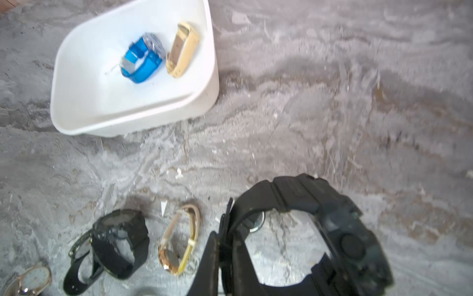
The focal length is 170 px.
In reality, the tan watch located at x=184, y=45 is 0.03 m wide.
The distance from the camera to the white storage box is 0.29 m.
